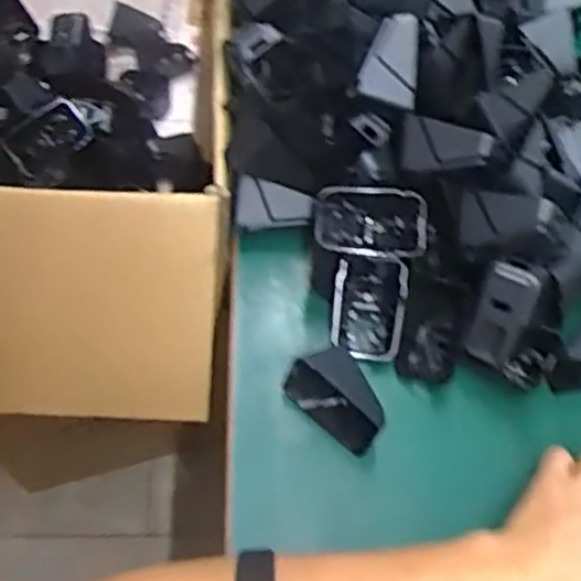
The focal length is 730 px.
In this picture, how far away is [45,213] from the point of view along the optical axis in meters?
0.496

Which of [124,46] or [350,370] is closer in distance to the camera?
[350,370]

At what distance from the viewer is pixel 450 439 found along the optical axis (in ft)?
1.682

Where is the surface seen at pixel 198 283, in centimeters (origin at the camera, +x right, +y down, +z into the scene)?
(-6.5, -0.5, 51.7)

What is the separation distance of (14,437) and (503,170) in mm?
948

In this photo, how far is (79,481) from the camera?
3.959 feet

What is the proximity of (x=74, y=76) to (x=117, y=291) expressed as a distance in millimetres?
320

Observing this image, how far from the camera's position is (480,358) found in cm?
49.7

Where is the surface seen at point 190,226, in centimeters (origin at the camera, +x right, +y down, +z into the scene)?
(-6.9, -4.4, 50.3)

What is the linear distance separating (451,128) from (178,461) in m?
0.906

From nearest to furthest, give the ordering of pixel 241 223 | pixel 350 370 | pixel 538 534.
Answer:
pixel 538 534 < pixel 350 370 < pixel 241 223

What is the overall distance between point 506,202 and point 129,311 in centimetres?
27.2

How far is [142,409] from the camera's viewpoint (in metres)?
0.553

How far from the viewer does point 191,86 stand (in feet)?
2.753

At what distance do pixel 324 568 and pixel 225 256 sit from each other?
225 mm

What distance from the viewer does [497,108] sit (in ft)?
1.661

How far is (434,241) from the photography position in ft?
1.755

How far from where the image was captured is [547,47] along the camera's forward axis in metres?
0.583

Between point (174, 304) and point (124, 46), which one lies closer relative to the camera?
point (174, 304)

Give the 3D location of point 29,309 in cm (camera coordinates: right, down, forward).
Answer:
(-18.9, 1.3, 52.9)

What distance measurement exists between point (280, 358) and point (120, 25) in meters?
0.499

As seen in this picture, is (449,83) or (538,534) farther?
(449,83)

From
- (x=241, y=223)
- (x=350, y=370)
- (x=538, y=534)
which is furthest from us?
(x=241, y=223)
